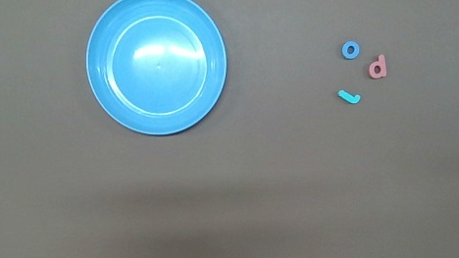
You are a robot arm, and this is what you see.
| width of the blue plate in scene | 20cm |
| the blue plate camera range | 55cm |
